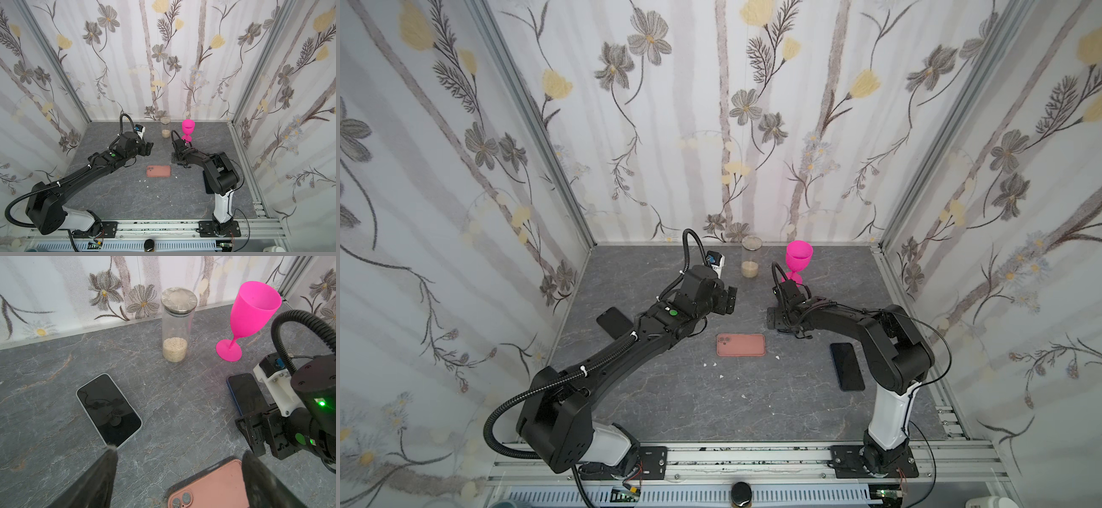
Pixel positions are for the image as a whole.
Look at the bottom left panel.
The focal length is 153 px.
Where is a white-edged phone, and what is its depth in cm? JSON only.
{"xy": [109, 409], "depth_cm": 31.2}
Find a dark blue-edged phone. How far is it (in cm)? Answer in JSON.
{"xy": [245, 393], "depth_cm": 36.1}
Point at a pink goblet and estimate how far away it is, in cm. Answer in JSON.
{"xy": [251, 314], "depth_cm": 28.9}
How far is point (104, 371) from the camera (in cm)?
36.7
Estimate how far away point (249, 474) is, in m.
0.08
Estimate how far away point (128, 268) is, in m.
0.39
